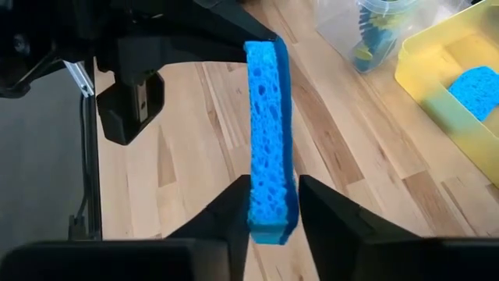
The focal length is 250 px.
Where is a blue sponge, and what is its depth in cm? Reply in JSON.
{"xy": [273, 215], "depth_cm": 9.0}
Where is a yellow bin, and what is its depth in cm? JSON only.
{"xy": [454, 47], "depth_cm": 41.7}
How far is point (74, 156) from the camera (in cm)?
46.0
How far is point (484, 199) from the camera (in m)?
0.324
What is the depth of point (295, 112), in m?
0.420
